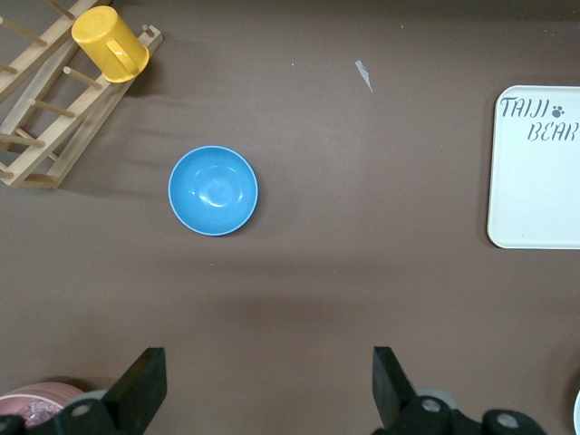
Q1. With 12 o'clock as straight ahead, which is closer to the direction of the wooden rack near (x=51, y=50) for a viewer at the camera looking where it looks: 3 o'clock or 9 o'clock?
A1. 9 o'clock.

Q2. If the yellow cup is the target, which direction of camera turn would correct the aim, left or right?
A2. Left.

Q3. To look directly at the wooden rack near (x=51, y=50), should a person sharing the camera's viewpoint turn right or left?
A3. Left.

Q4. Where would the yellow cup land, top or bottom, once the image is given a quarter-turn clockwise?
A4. Top.

